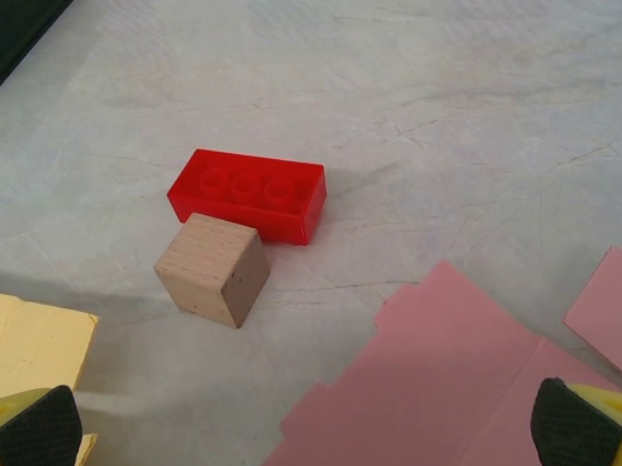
Ranking the objects by how close they appear to the image's bottom edge, closest first, does the flat pink paper cutout rank above the wooden cube seen at x=212, y=268?
Answer: yes
If this photo were rotated 360 degrees, which side would the flat pink paper cutout be on, left or right?
Answer: right
If the arm slides the flat pink paper cutout to the right in the image, does that move it away from or toward the red brick seen at x=247, y=192?
Answer: away from
